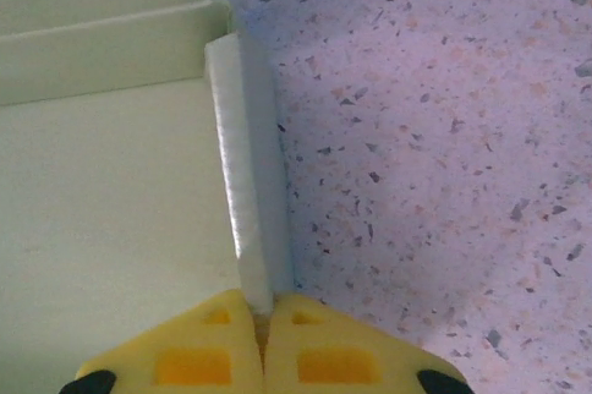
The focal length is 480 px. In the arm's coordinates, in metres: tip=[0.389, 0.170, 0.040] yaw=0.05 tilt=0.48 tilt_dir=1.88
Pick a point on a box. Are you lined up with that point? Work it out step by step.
Box: at (75, 179)
Where the gripper would land: (277, 280)
Error right in the image ~ -0.052 m
Error up in the image ~ 0.026 m
Image right, in the arm's axes = (cos(yaw), sin(yaw)) = (cos(0.05), sin(0.05)) = (0.999, 0.050)
Image up, in the arm's axes = (-sin(yaw), cos(yaw)) = (-0.050, 0.999)
Move = error right * image right + error up * image up = -0.052 * (0.999, 0.050) + 0.026 * (-0.050, 0.999) = (-0.053, 0.023) m
Target = tip + move = (0.389, 0.170) + (-0.053, 0.023) = (0.336, 0.193) m
Distance to move = sqrt((-0.053)**2 + 0.023**2) = 0.058 m
Lined up (within 0.02 m)? 0.058 >= 0.02, so no
